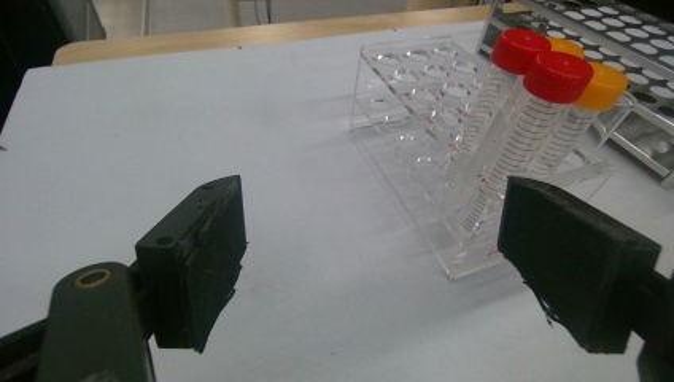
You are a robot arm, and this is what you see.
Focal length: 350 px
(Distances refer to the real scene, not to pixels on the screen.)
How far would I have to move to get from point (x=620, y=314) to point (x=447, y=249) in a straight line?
15.5 centimetres
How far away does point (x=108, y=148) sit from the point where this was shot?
26.2 centimetres
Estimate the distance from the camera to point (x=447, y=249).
22.0 centimetres
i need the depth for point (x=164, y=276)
6.4 centimetres
